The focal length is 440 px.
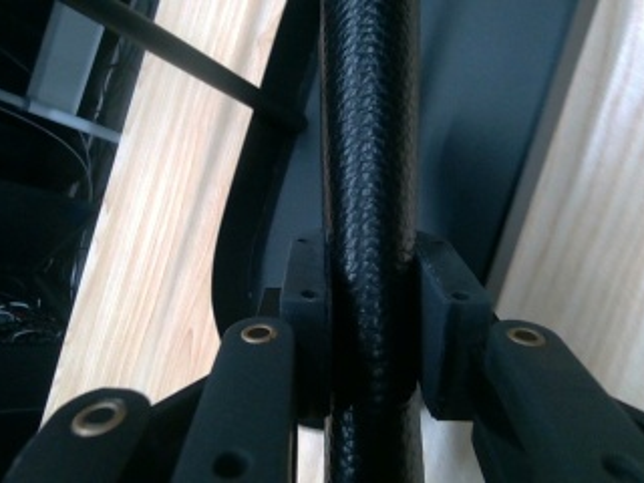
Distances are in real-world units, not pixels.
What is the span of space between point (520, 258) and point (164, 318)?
0.834 feet

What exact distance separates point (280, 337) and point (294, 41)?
0.757 feet

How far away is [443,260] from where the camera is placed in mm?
93

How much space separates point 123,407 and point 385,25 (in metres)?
0.086

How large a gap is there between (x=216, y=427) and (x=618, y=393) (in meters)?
0.165

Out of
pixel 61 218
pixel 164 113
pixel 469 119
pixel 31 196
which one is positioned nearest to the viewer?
pixel 469 119

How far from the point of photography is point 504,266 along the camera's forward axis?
187mm

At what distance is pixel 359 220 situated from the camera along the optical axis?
3.66 inches

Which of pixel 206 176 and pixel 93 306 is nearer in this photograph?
pixel 206 176

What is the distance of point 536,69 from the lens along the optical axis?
19.2 cm

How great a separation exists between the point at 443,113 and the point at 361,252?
0.486 feet

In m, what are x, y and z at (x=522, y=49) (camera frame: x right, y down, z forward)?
(0.091, -0.087, 0.196)

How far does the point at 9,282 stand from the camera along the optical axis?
1465 millimetres

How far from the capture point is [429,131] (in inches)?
8.61

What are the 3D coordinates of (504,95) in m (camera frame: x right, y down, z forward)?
(0.083, -0.067, 0.198)

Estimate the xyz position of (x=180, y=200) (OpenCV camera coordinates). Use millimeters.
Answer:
(-110, -32, 340)

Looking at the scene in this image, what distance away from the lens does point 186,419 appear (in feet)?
0.220

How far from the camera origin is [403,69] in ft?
0.304

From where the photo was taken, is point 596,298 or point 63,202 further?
point 63,202

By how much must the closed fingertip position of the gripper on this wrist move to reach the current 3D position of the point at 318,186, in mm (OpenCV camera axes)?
(-12, -40, 145)

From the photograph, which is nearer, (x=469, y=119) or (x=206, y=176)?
(x=469, y=119)

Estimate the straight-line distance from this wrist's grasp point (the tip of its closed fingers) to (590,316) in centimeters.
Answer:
11.1

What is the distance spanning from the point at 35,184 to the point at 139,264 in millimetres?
1348

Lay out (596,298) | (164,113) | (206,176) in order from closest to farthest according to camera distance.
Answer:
(596,298)
(206,176)
(164,113)

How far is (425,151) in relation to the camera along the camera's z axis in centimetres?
21.8

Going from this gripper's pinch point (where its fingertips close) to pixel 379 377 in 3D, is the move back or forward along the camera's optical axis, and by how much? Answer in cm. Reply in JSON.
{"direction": "back", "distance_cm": 2.3}

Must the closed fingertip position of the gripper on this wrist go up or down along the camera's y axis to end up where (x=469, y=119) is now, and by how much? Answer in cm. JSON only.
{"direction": "up", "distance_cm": 6.5}
